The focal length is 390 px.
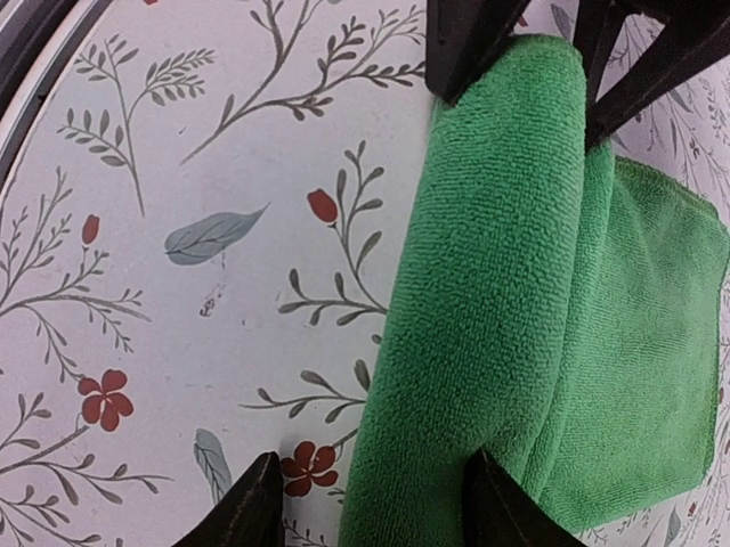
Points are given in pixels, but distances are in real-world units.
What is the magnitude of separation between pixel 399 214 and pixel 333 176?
0.023m

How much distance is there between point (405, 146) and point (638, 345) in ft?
0.389

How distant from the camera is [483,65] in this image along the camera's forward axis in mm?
84

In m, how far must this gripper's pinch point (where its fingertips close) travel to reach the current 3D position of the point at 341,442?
0.016

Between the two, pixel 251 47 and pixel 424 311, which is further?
pixel 251 47

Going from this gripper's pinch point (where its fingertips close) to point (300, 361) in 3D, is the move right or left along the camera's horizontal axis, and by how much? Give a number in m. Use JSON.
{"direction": "left", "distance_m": 0.020}

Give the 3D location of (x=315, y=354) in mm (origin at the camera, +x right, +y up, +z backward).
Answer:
(-14, -24, -107)

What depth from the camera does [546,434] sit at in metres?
0.101

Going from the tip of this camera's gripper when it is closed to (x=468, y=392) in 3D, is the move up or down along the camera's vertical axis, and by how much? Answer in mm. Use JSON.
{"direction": "up", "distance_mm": 26}

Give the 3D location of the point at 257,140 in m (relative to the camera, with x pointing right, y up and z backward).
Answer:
(-0.033, 0.039, -0.108)

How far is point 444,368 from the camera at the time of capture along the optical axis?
81 millimetres

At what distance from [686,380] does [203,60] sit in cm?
23.8

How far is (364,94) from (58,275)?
11.1 centimetres

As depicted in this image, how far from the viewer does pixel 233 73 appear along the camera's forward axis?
0.108 metres

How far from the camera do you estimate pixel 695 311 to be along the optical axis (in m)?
0.140

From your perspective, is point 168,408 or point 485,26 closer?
point 485,26

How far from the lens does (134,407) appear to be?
0.092 metres

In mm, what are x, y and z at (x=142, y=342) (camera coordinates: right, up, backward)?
(-62, -20, -94)

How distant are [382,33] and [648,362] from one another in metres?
0.166

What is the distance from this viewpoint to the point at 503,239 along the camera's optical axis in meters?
0.082

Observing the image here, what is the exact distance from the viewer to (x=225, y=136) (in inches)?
4.17

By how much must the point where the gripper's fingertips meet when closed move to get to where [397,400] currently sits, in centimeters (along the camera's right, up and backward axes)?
(0.5, 2.4, 1.1)

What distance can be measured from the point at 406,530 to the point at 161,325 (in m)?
0.083

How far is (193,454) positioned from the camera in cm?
9.5
